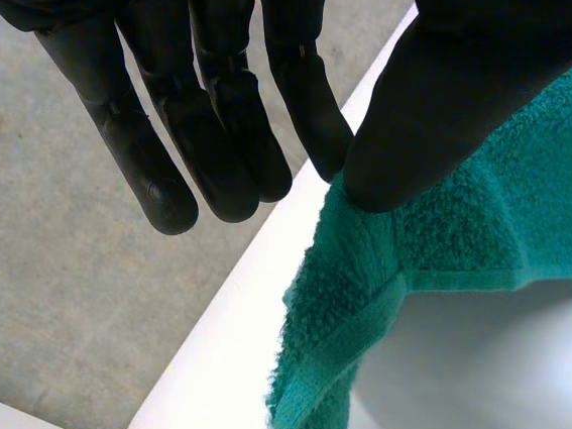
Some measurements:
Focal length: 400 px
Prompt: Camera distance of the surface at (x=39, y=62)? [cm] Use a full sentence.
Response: In this image, the depth of the surface at (x=39, y=62) is roughly 55.0 cm.

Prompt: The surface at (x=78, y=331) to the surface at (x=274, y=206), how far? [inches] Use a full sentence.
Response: Measured point to point, the surface at (x=78, y=331) and the surface at (x=274, y=206) are 14.7 in apart.

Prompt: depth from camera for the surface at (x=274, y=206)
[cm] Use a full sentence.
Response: The distance from the camera to the surface at (x=274, y=206) is 70.9 cm.

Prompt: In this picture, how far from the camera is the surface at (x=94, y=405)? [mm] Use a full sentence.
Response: The distance between the lens and the surface at (x=94, y=405) is 597 mm.

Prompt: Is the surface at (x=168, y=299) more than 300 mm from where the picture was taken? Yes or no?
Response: yes

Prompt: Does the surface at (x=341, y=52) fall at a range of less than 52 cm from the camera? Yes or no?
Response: no

